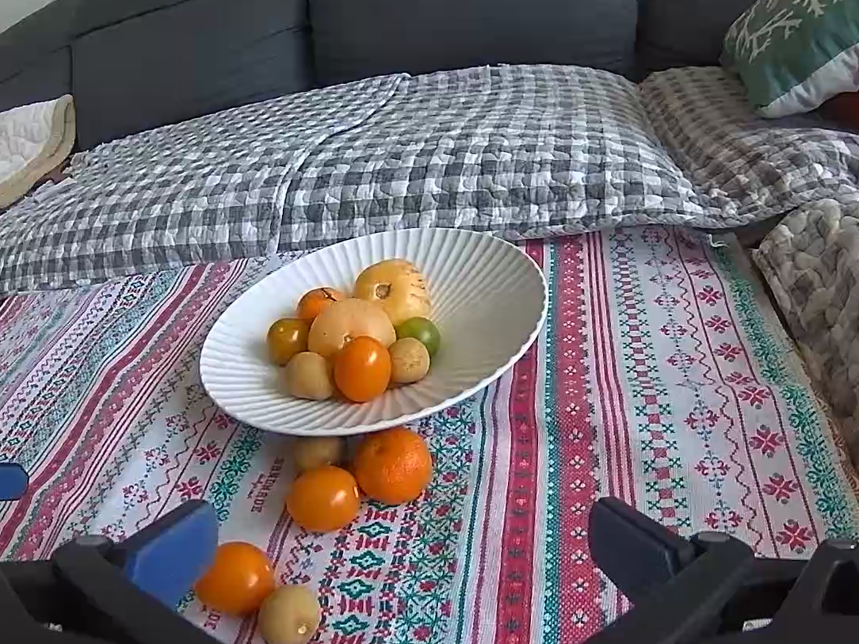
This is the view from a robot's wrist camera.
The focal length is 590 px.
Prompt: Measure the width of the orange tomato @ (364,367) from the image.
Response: 3.4 centimeters

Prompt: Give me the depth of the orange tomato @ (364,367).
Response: 30.8 centimeters

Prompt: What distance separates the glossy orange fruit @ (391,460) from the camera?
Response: 27.3 centimeters

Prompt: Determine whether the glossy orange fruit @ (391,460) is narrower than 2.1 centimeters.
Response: no

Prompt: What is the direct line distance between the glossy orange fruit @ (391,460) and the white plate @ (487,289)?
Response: 14.9 centimeters

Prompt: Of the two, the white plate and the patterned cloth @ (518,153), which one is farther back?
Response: the patterned cloth

